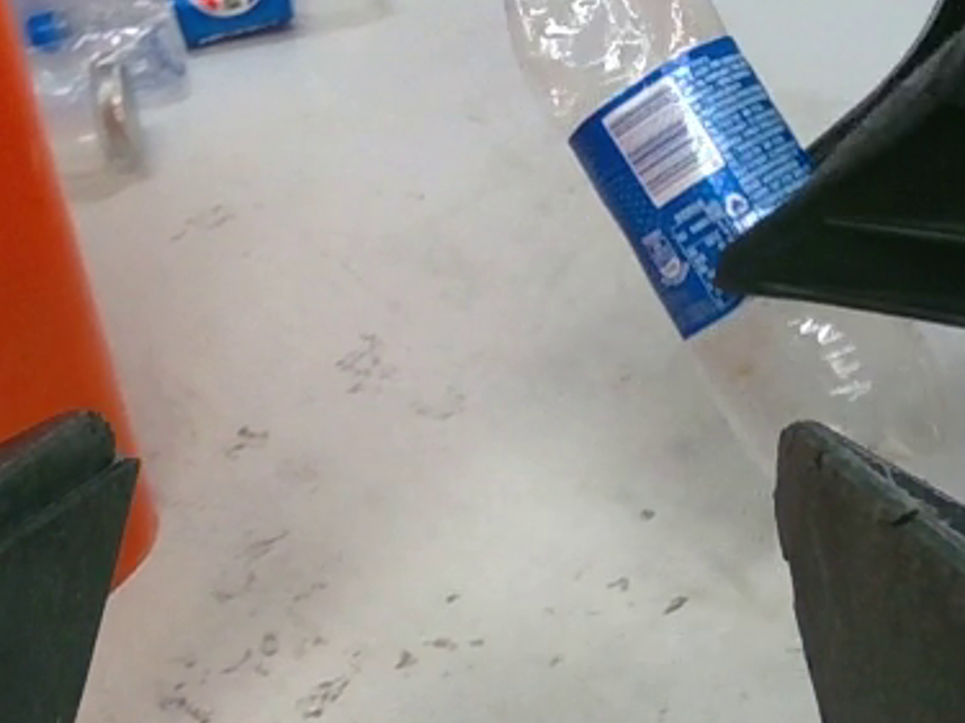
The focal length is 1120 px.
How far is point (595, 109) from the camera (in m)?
0.349
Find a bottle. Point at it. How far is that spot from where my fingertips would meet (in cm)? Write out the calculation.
Where the fingertips would meet: at (441, 439), depth ≈ 14.9 cm
Bottle: at (688, 150), depth ≈ 33.7 cm
Ahead = object depth − fingertip depth = 33.7 − 14.9 = 18.8 cm
Right of the fingertips ≈ 6.8 cm
Down from the fingertips ≈ -6.6 cm
Total distance = √(ahead² + right² + down²) = √(18.8² + 6.8² + (-6.6)²) = 21.1 cm
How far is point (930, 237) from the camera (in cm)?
30.4
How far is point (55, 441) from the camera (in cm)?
12.8
